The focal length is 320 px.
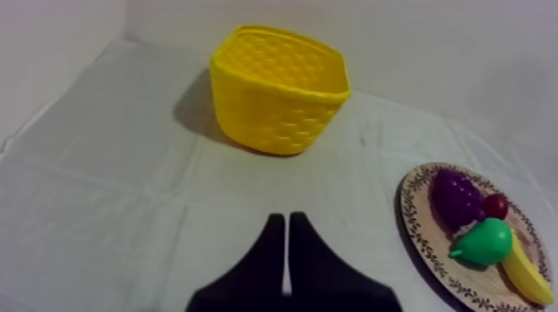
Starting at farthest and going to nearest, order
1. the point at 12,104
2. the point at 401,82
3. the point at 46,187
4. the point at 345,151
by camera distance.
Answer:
the point at 401,82, the point at 345,151, the point at 12,104, the point at 46,187

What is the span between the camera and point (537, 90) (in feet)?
2.178

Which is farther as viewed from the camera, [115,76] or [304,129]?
[115,76]

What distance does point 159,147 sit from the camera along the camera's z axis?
1.341 feet

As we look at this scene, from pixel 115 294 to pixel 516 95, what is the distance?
0.946 meters

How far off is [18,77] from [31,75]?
0.029 meters

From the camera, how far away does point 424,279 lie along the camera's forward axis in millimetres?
342

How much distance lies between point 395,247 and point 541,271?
0.989ft

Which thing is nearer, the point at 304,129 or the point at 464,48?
the point at 304,129

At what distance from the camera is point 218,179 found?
393 mm

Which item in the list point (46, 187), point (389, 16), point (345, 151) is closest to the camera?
point (46, 187)

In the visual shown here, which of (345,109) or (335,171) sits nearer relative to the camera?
(335,171)

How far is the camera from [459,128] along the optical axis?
0.714m

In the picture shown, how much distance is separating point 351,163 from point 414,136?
21.2 centimetres

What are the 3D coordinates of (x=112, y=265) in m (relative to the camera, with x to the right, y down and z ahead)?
(-0.159, 0.102, 0.265)

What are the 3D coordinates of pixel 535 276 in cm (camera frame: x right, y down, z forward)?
(36.2, 16.7, 32.1)

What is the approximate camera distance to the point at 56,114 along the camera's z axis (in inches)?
15.83

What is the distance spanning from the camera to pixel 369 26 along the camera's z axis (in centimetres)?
62.2

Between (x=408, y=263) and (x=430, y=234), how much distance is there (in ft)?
0.219

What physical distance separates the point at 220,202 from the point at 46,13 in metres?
0.394

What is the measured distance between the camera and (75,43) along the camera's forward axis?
46.5 centimetres

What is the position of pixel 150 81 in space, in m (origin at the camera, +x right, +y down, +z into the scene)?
(-0.228, -0.137, 0.528)

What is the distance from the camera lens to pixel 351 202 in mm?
418
